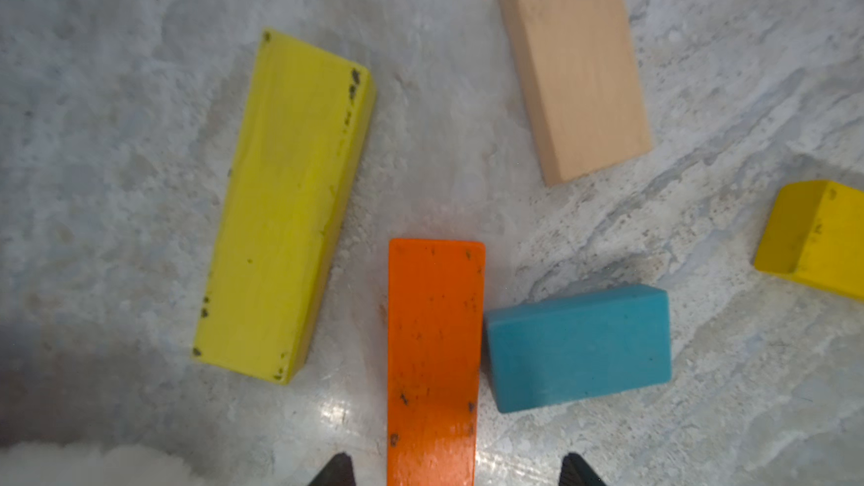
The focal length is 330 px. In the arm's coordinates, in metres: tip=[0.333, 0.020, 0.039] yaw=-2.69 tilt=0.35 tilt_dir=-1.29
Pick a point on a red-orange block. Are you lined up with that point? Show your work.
Red-orange block: at (433, 376)
Where the gripper would land: (457, 440)
Offset right in the picture ≈ -0.007 m
Offset up in the picture ≈ 0.020 m
Picture right, in the arm's axes = (cos(yaw), sin(yaw)) = (cos(-2.69), sin(-2.69)) = (-0.900, -0.436)
Picture up, in the arm's axes = (-sin(yaw), cos(yaw)) = (0.436, -0.900)
Move = offset right × picture right + offset up × picture up = -0.007 × (-0.900, -0.436) + 0.020 × (0.436, -0.900) = (0.015, -0.015) m
Goal = tip + move = (0.333, 0.020) + (0.015, -0.015) = (0.348, 0.005) m
Distance to move = √(0.015² + (-0.015)²) = 0.021 m
Lined up (within 0.02 m)? 0.021 ≥ 0.02, so no
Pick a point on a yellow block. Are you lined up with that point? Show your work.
Yellow block: at (284, 208)
Where the gripper would land: (457, 440)
Offset right in the picture ≈ -0.048 m
Offset up in the picture ≈ 0.068 m
Picture right, in the arm's axes = (cos(yaw), sin(yaw)) = (cos(-2.69), sin(-2.69)) = (-0.900, -0.436)
Picture up, in the arm's axes = (-sin(yaw), cos(yaw)) = (0.436, -0.900)
Move = offset right × picture right + offset up × picture up = -0.048 × (-0.900, -0.436) + 0.068 × (0.436, -0.900) = (0.073, -0.040) m
Goal = tip + move = (0.333, 0.020) + (0.073, -0.040) = (0.406, -0.020) m
Distance to move = √(0.073² + (-0.040)²) = 0.083 m
Lined up (within 0.02 m)? 0.083 ≥ 0.02, so no
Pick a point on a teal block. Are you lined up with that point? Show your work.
Teal block: at (579, 348)
Where the gripper would land: (457, 440)
Offset right in the picture ≈ 0.039 m
Offset up in the picture ≈ 0.028 m
Picture right, in the arm's axes = (cos(yaw), sin(yaw)) = (cos(-2.69), sin(-2.69)) = (-0.900, -0.436)
Picture up, in the arm's axes = (-sin(yaw), cos(yaw)) = (0.436, -0.900)
Move = offset right × picture right + offset up × picture up = 0.039 × (-0.900, -0.436) + 0.028 × (0.436, -0.900) = (-0.023, -0.042) m
Goal = tip + move = (0.333, 0.020) + (-0.023, -0.042) = (0.310, -0.022) m
Distance to move = √((-0.023)² + (-0.042)²) = 0.048 m
Lined up (within 0.02 m)? 0.048 ≥ 0.02, so no
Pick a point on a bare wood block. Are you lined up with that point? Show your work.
Bare wood block: at (577, 75)
Where the gripper would land: (457, 440)
Offset right in the picture ≈ 0.033 m
Offset up in the picture ≈ 0.103 m
Picture right, in the arm's axes = (cos(yaw), sin(yaw)) = (cos(-2.69), sin(-2.69)) = (-0.900, -0.436)
Picture up, in the arm's axes = (-sin(yaw), cos(yaw)) = (0.436, -0.900)
Move = offset right × picture right + offset up × picture up = 0.033 × (-0.900, -0.436) + 0.103 × (0.436, -0.900) = (0.015, -0.107) m
Goal = tip + move = (0.333, 0.020) + (0.015, -0.107) = (0.348, -0.087) m
Distance to move = √(0.015² + (-0.107)²) = 0.108 m
Lined up (within 0.02 m)? 0.108 ≥ 0.02, so no
